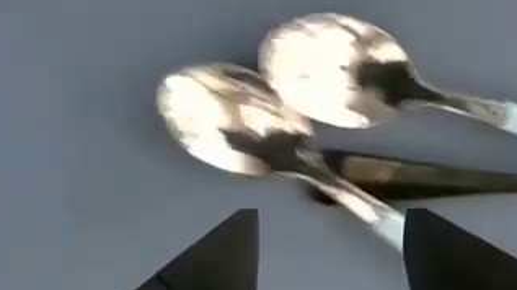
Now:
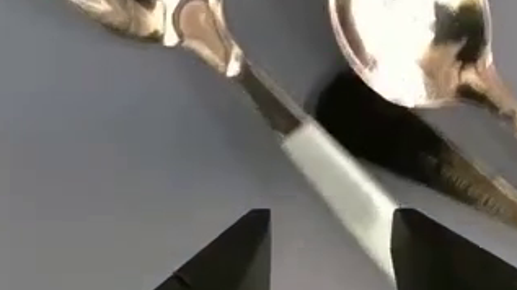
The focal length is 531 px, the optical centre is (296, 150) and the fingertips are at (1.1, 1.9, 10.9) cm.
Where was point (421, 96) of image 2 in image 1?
[365, 123]
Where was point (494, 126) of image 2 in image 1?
[444, 112]
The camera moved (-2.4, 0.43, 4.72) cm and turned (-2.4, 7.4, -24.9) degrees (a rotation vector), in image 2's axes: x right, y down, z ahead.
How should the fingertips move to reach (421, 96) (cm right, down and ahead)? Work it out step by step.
In image 1: (365, 123)
Lens distortion: small
Corrected for the turn = (365, 123) rotated by (2.4, -7.4, 24.9) degrees = (308, 118)
Parallax in x = 308 - 421 = -113 px
Pixels from centre = 308 - 296 = 12 px
Depth = (focal length · move right - pixels from centre · move ahead) / parallax = (531 · (-2.4) - 12 · 4.72) / (-113) = (-1274.4 - 56.64) / (-113) = -1331.04 / (-113) = 11.8 cm
Right of the camera = (x - centre x) · depth / focal length = (421 - 296) · 11.8 / 531 = 2.8 cm
Down from the camera = (y - centre y) · depth / focal length = (96 - 150) · 11.8 / 531 = -1.2 cm
From the fingertips = (right, down, depth) - fingertips = (2.8, -1.2, 11.8) - (1.1, 1.9, 10.9) = (1.7, -3.1, 0.9) cm
Between the fingers? no
